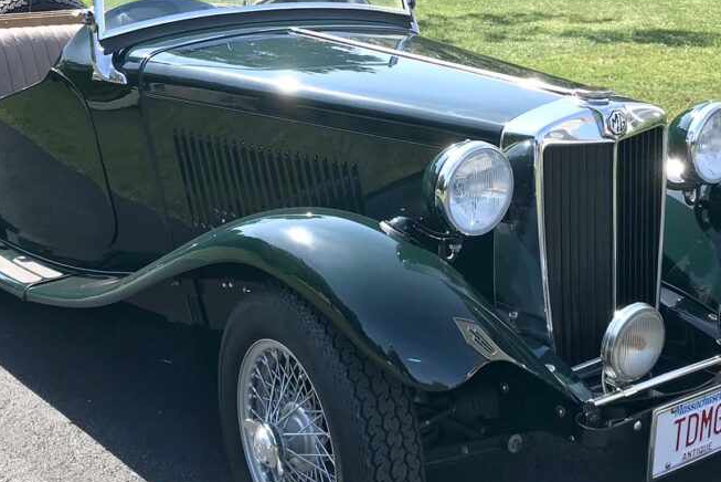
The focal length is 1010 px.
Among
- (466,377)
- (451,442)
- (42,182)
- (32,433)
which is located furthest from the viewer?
(42,182)

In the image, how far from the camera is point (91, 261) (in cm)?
394

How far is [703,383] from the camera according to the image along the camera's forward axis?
2835 mm

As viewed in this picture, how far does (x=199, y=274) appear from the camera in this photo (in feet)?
10.00

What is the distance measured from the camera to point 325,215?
2764mm

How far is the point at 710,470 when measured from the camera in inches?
128

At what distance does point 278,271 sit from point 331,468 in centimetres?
54

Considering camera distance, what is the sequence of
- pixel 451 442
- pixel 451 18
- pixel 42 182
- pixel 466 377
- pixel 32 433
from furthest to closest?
pixel 451 18 → pixel 42 182 → pixel 32 433 → pixel 451 442 → pixel 466 377

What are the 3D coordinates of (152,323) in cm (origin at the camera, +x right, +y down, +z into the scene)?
(-88, 35, 431)

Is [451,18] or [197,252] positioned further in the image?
[451,18]

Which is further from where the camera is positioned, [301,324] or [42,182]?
[42,182]

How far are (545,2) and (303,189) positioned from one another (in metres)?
13.2

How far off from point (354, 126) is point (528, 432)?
0.99 m

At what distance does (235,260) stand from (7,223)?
6.52ft

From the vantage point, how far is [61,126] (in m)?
3.87

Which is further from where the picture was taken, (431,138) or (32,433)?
(32,433)

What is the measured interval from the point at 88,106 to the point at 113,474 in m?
1.34

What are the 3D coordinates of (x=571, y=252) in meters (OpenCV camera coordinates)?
(0.58, 0.03, 2.77)

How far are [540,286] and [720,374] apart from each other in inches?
22.3

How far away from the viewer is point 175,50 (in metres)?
3.54

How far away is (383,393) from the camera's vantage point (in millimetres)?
2474

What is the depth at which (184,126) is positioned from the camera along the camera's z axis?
3405 mm

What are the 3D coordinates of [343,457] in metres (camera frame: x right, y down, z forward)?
(-0.04, 0.52, 2.46)
